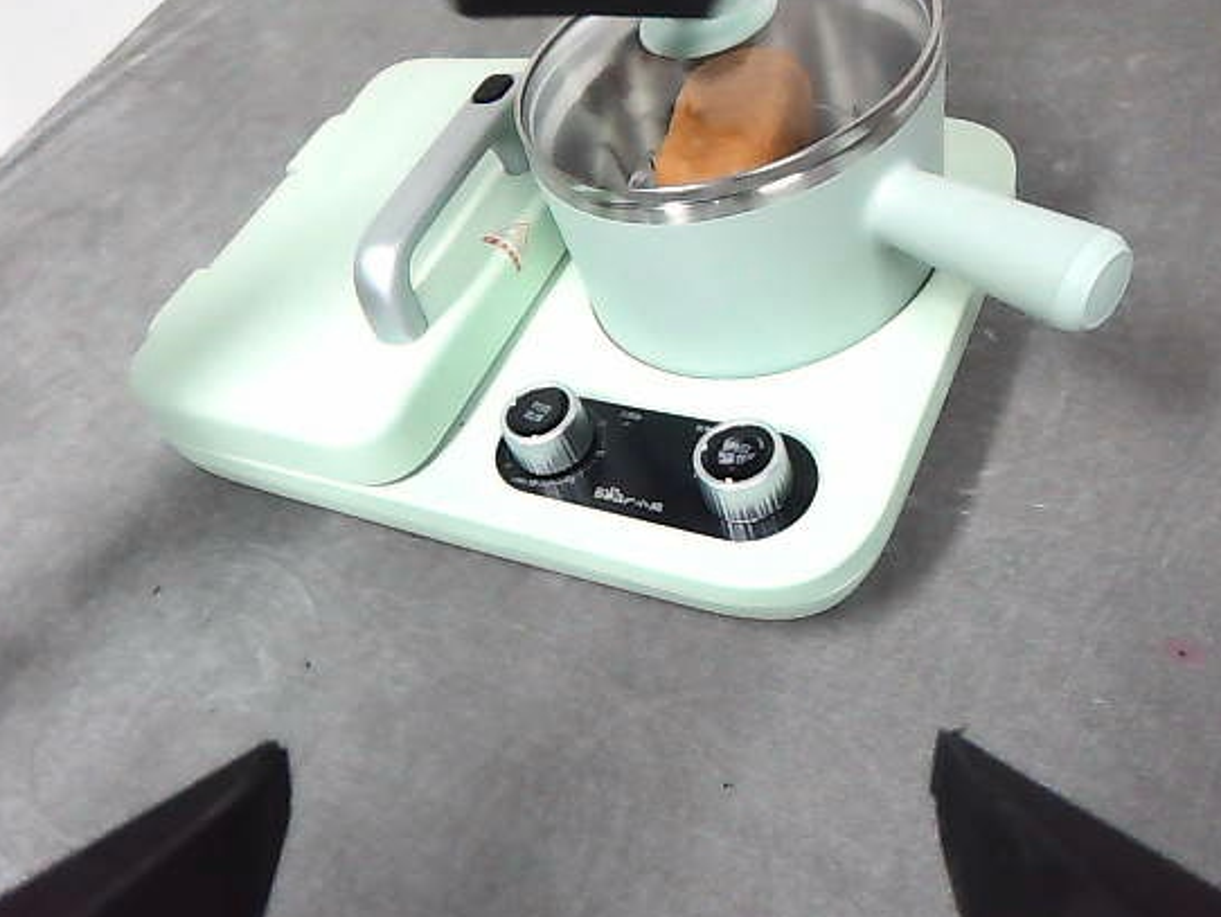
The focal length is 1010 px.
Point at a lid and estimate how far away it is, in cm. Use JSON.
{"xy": [805, 41], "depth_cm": 38.6}
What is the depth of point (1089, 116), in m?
0.512
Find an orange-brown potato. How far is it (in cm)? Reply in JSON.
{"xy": [744, 104], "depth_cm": 37.0}
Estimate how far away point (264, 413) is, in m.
0.433
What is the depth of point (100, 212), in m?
0.754
